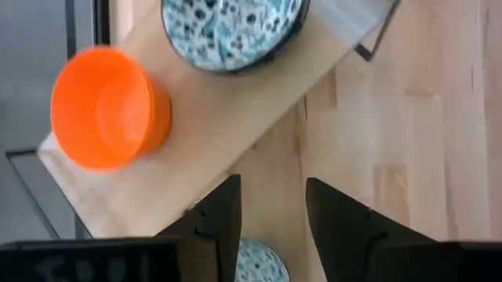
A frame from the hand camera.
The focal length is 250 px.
Input: Quick check: is the hand left or right of the plain orange mini bowl @ (110, 104) in the frame?
Output: Right.
Input: Toward the plain orange mini bowl @ (110, 104) in the image: is the floral mini bowl @ (229, 34) moved up or down?
Output: Down.
Input: In the frame, are the gripper jaws left or right of the floral mini bowl @ (229, 34)?
Output: Right.
